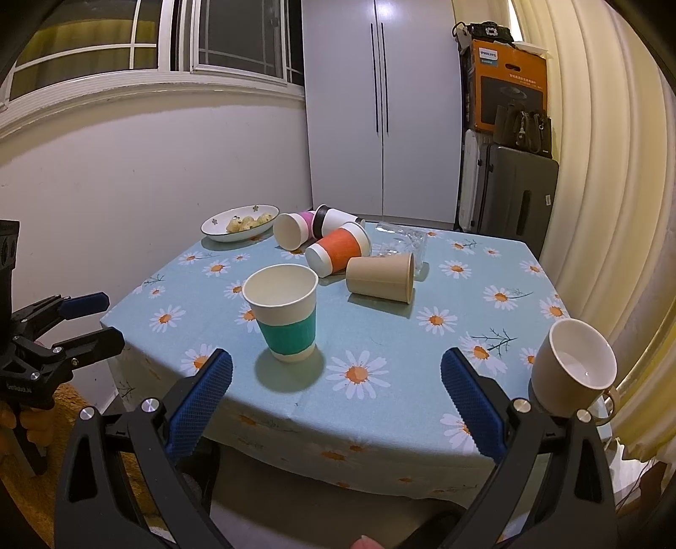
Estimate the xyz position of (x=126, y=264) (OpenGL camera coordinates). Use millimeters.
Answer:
(-632, 48, -599)

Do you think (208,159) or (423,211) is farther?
(423,211)

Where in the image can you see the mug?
[573,366]

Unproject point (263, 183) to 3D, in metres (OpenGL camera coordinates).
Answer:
(-0.370, 0.505, -1.258)

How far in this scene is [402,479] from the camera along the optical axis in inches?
9.17

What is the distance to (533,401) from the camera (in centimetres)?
19.3

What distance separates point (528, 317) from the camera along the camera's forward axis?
0.30 m

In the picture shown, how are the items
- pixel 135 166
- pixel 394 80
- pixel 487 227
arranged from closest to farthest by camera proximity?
1. pixel 135 166
2. pixel 487 227
3. pixel 394 80

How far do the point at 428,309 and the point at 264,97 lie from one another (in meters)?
1.33

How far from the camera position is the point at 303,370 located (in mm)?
268

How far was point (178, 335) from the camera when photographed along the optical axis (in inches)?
12.43

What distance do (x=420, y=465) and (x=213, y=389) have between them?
0.21 m

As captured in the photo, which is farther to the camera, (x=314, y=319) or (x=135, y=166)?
(x=135, y=166)

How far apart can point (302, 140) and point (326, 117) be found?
0.23m

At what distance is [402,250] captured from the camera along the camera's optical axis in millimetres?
394

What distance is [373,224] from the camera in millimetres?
603

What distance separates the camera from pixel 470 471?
0.18 metres

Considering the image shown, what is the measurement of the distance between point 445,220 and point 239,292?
1.55m
